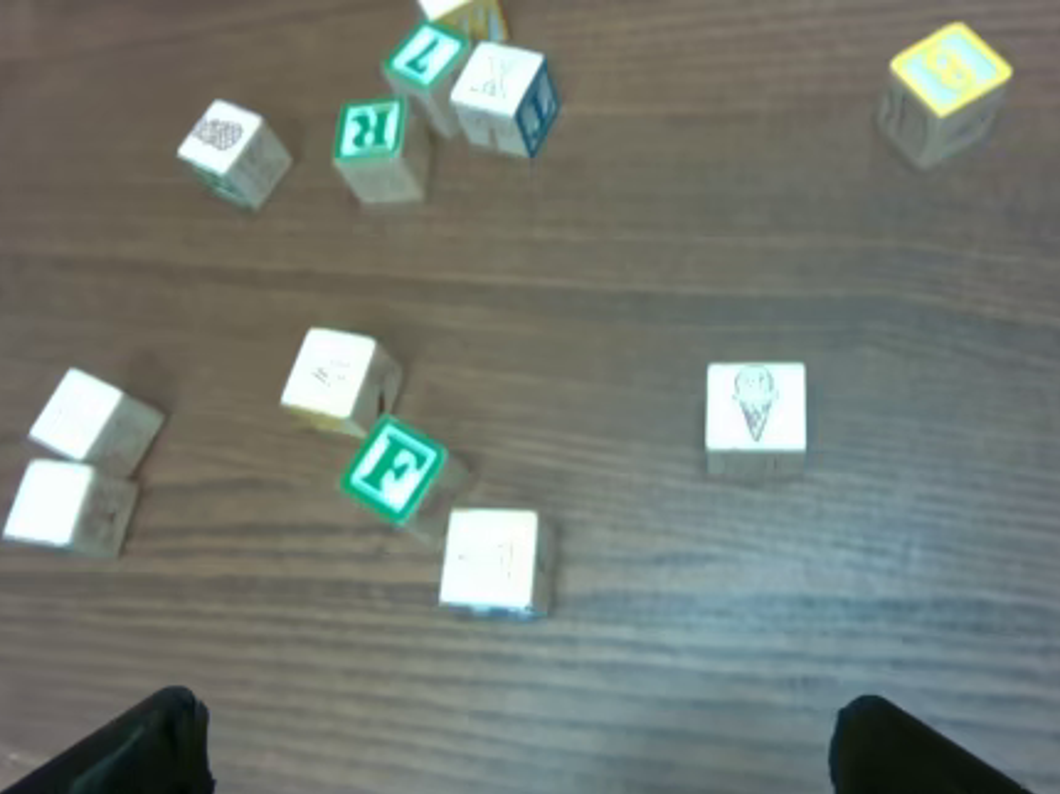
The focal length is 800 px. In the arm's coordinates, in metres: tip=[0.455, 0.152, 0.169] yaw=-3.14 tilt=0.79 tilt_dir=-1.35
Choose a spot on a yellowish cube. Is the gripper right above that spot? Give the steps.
Yellowish cube: pixel (945, 97)
Spot straight below the gripper: (653, 728)
Offset right in the image ≈ 0.108 m
Offset up in the image ≈ 0.203 m
Image right, in the arm's axes = (cos(yaw), sin(yaw)) = (cos(-3.14), sin(-3.14)) = (-1.000, -0.002)
Image up, in the arm's axes = (-sin(yaw), cos(yaw)) = (0.002, -1.000)
Move = offset right × image right + offset up × image up = 0.108 × (-1.000, -0.002) + 0.203 × (0.002, -1.000) = (-0.108, -0.203) m
Goal = tip + move = (0.455, 0.152) + (-0.108, -0.203) = (0.347, -0.051) m
Distance to move = √((-0.108)² + (-0.203)²) = 0.230 m
Lined up (within 0.02 m)? 0.230 ≥ 0.02, so no
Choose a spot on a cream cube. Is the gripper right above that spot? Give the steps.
Cream cube: pixel (94, 427)
Spot straight below the gripper: (653, 728)
Offset right in the image ≈ -0.209 m
Offset up in the image ≈ 0.106 m
Image right, in the arm's axes = (cos(yaw), sin(yaw)) = (cos(-3.14), sin(-3.14)) = (-1.000, -0.002)
Image up, in the arm's axes = (-sin(yaw), cos(yaw)) = (0.002, -1.000)
Move = offset right × image right + offset up × image up = -0.209 × (-1.000, -0.002) + 0.106 × (0.002, -1.000) = (0.209, -0.106) m
Goal = tip + move = (0.455, 0.152) + (0.209, -0.106) = (0.664, 0.046) m
Distance to move = √(0.209² + (-0.106)²) = 0.234 m
Lined up (within 0.02 m)? 0.234 ≥ 0.02, so no
